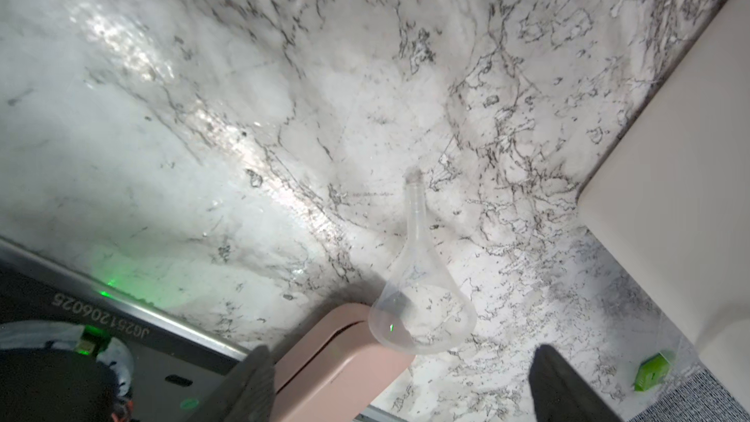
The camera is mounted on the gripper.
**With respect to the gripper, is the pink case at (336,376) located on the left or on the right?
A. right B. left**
B. left

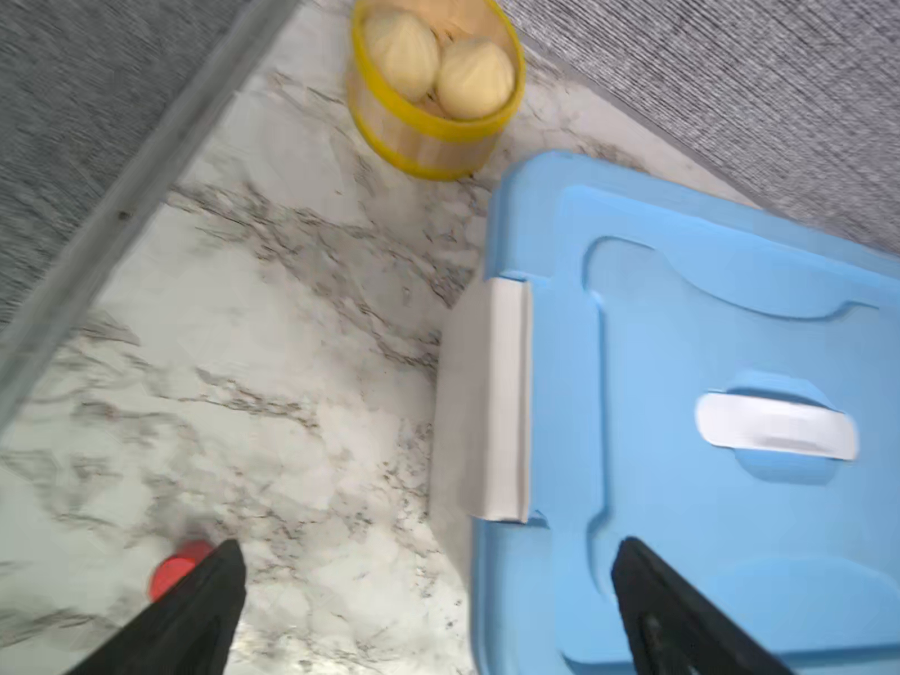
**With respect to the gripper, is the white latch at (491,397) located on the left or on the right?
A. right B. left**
A. right

